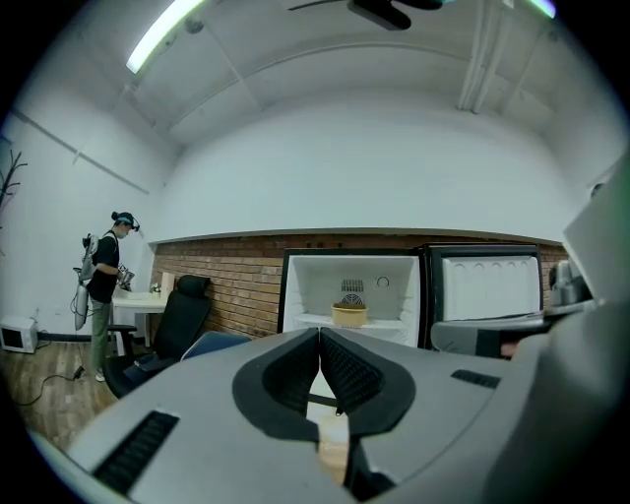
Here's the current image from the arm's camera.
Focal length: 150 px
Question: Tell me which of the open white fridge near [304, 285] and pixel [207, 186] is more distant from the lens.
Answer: Pixel [207, 186], it's more distant.

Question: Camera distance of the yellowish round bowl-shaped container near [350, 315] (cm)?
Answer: The camera is 40.8 cm from the yellowish round bowl-shaped container near [350, 315].

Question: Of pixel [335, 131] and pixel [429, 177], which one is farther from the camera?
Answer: I'd go with pixel [335, 131].

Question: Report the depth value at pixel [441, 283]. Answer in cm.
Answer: Looks like 28.9 cm.

